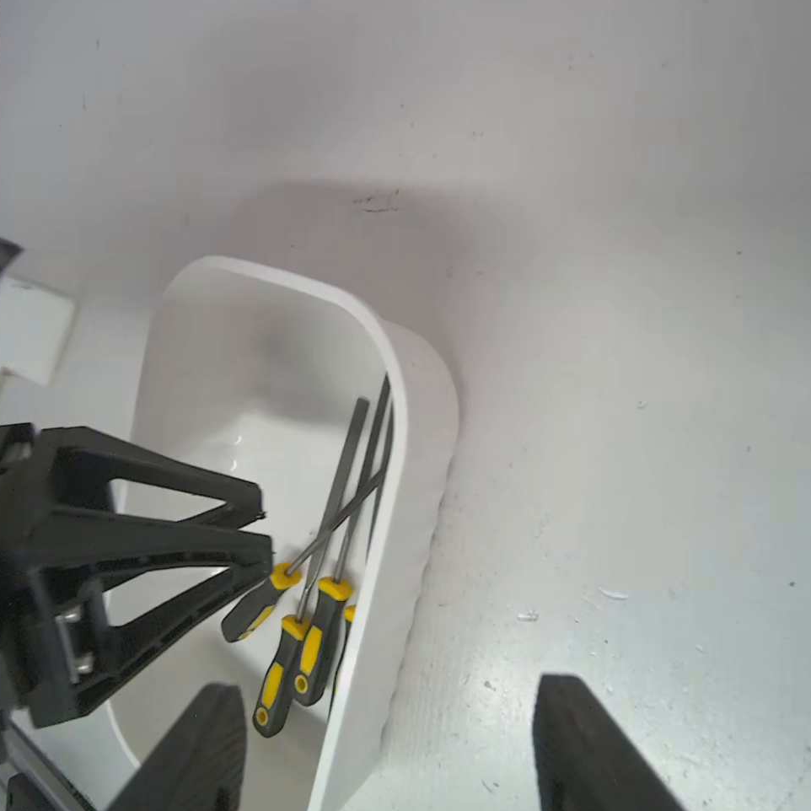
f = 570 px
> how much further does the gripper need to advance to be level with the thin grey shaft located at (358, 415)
7.1 inches.
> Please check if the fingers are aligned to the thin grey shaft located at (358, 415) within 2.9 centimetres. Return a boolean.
False
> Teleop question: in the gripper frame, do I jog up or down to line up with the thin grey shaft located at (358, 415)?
Down.
